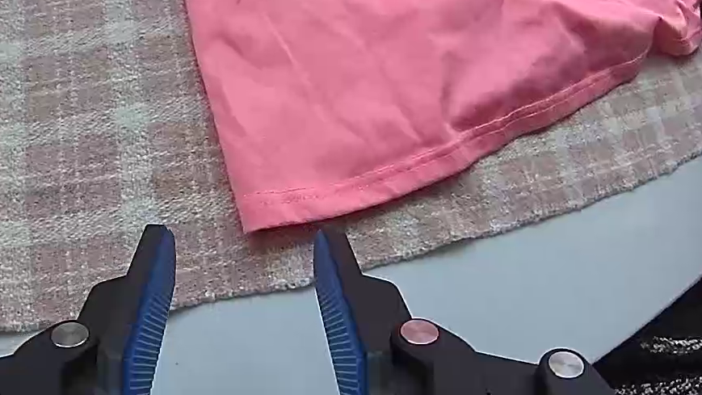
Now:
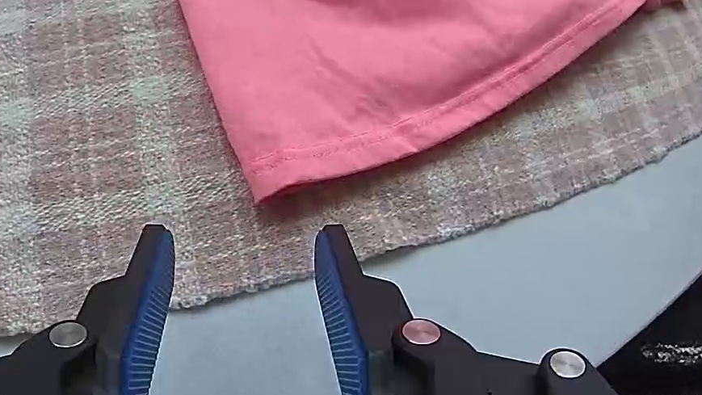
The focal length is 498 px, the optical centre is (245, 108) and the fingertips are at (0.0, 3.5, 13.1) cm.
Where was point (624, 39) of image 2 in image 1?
[642, 65]
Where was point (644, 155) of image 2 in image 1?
[657, 168]
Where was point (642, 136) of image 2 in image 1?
[657, 150]
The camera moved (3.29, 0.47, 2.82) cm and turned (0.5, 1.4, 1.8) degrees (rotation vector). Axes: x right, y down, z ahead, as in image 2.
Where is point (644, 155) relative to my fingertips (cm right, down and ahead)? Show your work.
Match in image 1: (657, 168)
Lens distortion: too large to triangulate
Estimated depth ≈ 19.2 cm
Right of the camera ≈ 20.2 cm
Down from the camera ≈ 2.4 cm
From the fingertips = (right, down, depth) − fingertips = (20.2, 2.4, 19.2) − (0.0, 3.5, 13.1) = (20.2, -1.1, 6.1) cm
Is that point where the fingertips would close? no
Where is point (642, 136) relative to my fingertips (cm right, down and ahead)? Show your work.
Match in image 1: (657, 150)
Lens distortion: too large to triangulate
Estimated depth ≈ 19.6 cm
Right of the camera ≈ 20.4 cm
Down from the camera ≈ 1.4 cm
From the fingertips = (right, down, depth) − fingertips = (20.4, 1.4, 19.6) − (0.0, 3.5, 13.1) = (20.4, -2.1, 6.5) cm
Is that point where the fingertips would close? no
